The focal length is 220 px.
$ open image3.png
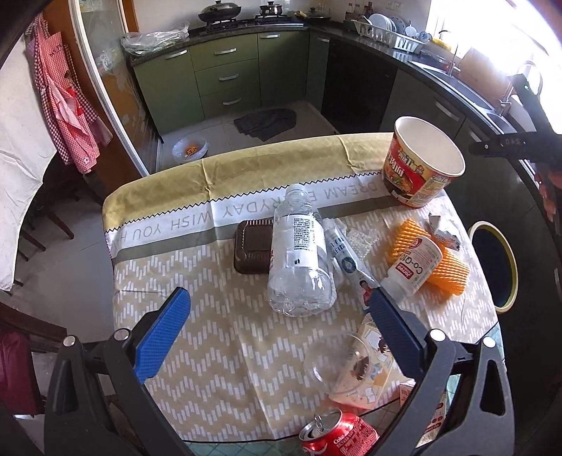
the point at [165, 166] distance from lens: 1366 mm.
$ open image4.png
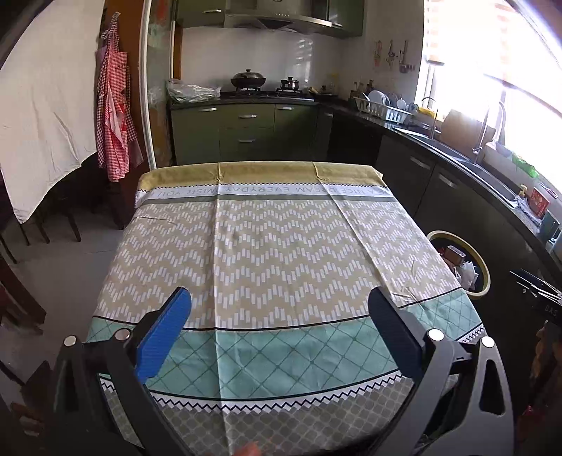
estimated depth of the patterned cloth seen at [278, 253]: 325 mm.
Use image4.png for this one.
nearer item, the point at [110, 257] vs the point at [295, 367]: The point at [295, 367].
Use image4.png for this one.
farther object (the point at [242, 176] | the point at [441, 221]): The point at [441, 221].
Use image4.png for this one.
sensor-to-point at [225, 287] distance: 268 mm.
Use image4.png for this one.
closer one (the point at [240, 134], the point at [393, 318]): The point at [393, 318].
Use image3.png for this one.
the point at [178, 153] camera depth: 1196 mm.
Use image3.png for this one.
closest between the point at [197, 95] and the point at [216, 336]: The point at [216, 336].
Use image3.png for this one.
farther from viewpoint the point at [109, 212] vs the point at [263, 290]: The point at [109, 212].
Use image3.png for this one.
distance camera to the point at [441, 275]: 232 mm.
